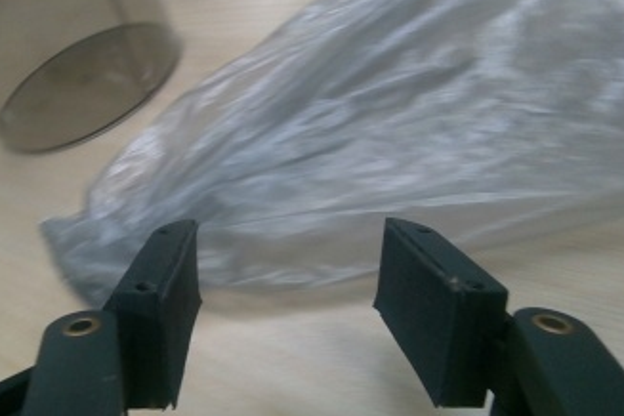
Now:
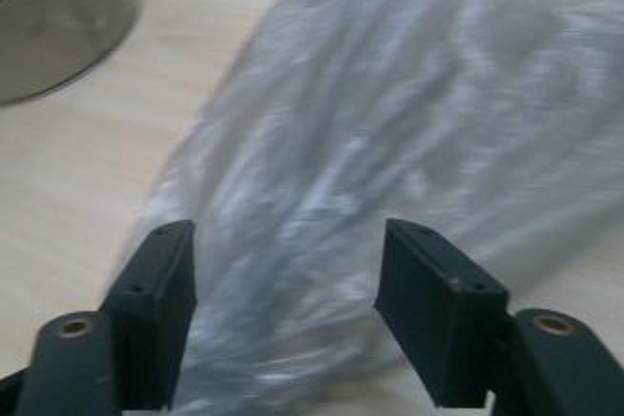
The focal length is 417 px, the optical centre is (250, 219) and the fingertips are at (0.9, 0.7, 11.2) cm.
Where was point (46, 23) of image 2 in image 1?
[95, 73]
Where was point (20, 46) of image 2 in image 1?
[68, 95]
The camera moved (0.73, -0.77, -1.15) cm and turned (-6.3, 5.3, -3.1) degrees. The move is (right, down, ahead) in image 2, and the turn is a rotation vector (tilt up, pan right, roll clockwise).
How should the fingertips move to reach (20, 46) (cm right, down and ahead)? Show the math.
Same point in image 1: (68, 95)
Lens distortion: small
Corrected for the turn = (68, 95) rotated by (6.3, -5.3, 3.1) degrees = (20, 24)
Shift in y = 24 - 46 = -22 px
Pixels from centre = 24 - 219 = -195 px
Depth = (focal length * move down - pixels from centre * move ahead) / shift = (417 * (-0.77) - (-195) * (-1.15)) / (-22) = (-321.09 - 224.25) / (-22) = -545.34 / (-22) = 24.8 cm
Right of the camera ≈ -13.9 cm
Down from the camera ≈ -10.4 cm
From the fingertips = (right, down, depth) - fingertips = (-13.9, -10.4, 24.8) - (0.9, 0.7, 11.2) = (-14.8, -11.1, 13.6) cm
If I closed now, would that point be between the fingertips? no
